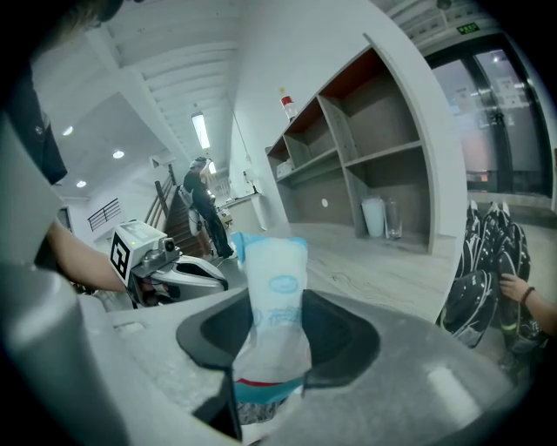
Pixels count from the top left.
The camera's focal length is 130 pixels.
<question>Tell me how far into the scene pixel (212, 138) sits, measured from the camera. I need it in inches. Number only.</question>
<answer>106.0</answer>
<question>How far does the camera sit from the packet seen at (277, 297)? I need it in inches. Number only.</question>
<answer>3.9</answer>
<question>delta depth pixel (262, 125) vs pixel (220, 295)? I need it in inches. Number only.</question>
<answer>38.4</answer>
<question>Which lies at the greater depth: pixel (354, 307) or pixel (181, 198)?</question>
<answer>pixel (181, 198)</answer>
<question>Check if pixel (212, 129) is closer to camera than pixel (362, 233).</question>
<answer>Nope</answer>
